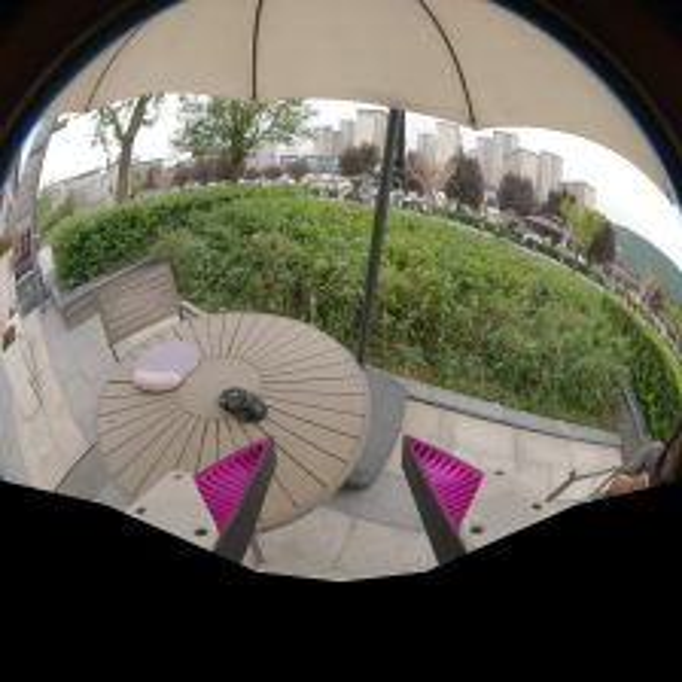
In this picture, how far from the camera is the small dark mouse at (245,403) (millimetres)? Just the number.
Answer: 583
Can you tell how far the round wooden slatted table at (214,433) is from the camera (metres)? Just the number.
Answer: 0.534
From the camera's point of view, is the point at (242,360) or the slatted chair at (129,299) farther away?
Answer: slatted chair at (129,299)
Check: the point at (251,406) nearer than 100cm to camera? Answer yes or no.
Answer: yes
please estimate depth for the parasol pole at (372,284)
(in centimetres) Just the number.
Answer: 119.4
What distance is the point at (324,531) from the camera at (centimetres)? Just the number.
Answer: 103.5
